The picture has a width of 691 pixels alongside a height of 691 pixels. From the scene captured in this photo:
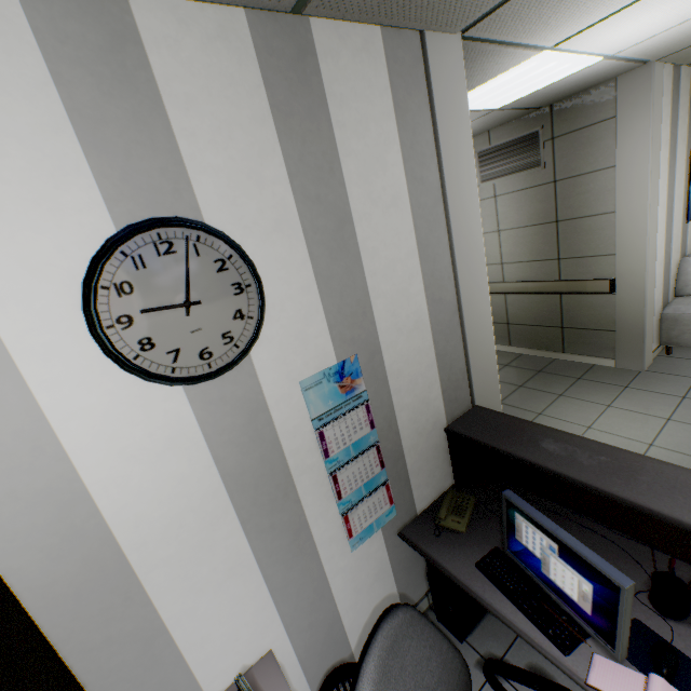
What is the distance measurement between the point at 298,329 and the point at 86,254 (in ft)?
2.58

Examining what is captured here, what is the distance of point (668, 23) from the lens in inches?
95.0

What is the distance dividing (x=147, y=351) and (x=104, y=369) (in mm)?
150

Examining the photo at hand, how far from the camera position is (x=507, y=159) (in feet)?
15.3

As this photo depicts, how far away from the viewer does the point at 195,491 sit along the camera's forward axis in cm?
137

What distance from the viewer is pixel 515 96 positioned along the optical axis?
3.32 meters

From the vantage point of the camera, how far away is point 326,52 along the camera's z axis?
4.77ft

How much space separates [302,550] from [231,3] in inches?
88.9

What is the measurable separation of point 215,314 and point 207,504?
776mm

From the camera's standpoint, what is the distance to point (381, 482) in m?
1.94

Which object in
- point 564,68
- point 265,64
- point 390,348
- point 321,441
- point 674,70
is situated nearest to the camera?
point 265,64

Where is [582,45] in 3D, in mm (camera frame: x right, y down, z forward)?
(1668, -2109, 2432)

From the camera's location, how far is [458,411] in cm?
228

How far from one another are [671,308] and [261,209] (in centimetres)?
537

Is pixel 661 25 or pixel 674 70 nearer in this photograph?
pixel 661 25

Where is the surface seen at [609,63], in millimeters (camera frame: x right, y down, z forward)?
(2295, -2455, 3004)

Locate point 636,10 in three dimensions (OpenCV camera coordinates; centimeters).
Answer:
(175, -201, 207)

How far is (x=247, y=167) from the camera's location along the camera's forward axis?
133 cm

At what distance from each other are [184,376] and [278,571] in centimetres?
107

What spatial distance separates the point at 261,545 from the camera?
1.57 m

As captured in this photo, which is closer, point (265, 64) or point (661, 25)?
point (265, 64)

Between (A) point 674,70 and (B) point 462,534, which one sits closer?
(B) point 462,534

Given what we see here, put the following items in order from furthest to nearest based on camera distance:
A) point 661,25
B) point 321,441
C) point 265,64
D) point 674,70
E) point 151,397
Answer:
point 674,70 → point 661,25 → point 321,441 → point 265,64 → point 151,397
